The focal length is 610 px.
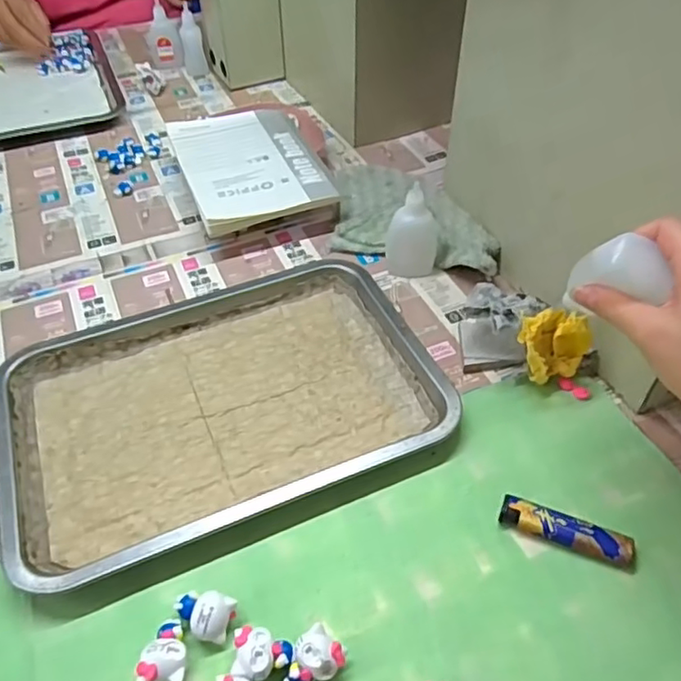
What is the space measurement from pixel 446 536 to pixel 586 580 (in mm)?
86

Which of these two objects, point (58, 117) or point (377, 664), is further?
point (58, 117)

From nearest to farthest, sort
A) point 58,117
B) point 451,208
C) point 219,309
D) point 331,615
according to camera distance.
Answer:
point 331,615 → point 219,309 → point 451,208 → point 58,117

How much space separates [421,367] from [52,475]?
0.908 ft

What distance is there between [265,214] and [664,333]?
38.1cm

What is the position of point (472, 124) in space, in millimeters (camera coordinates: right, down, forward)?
(117, -192, 538)

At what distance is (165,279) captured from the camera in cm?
57.1

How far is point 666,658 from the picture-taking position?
13.26 inches

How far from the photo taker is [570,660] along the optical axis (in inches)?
13.25

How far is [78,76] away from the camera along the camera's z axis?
2.863 feet

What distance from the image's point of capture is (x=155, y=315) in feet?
1.699

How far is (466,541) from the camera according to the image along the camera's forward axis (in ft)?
1.256

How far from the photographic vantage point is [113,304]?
548 mm

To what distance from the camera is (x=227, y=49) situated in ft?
2.684

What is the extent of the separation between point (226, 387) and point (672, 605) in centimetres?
33.0

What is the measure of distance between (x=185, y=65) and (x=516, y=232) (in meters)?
0.602

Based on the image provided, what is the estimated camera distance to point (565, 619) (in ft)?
1.150

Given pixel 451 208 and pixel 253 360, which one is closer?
pixel 253 360

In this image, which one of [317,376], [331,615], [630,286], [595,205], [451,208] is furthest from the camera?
[451,208]

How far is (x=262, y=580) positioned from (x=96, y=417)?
0.184 m

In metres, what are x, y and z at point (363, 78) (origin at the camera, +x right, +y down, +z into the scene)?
(0.026, -0.292, 0.674)

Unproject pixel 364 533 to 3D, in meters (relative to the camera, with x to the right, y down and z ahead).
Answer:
(0.015, 0.124, 0.388)

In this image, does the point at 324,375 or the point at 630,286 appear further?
the point at 324,375
